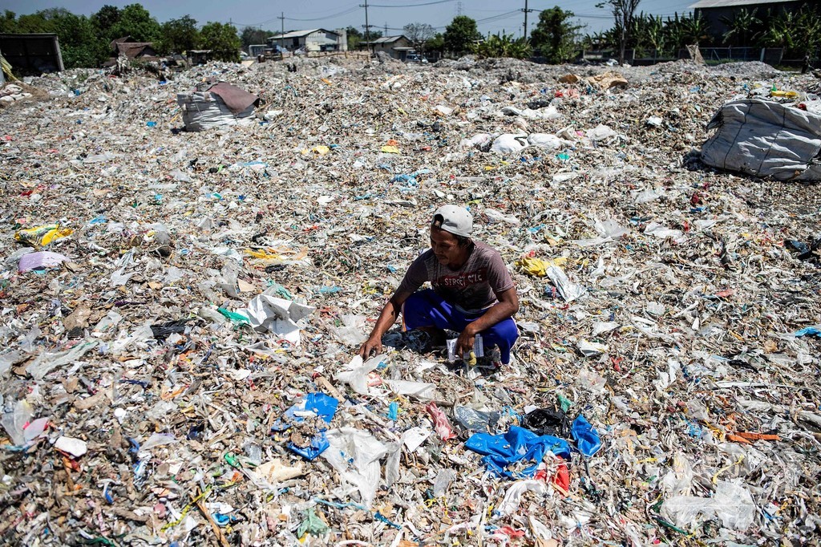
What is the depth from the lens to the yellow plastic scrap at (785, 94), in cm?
720.5
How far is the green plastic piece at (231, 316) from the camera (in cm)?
323.2
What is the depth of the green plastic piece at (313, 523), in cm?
201.2
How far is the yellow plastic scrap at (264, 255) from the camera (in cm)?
453.5
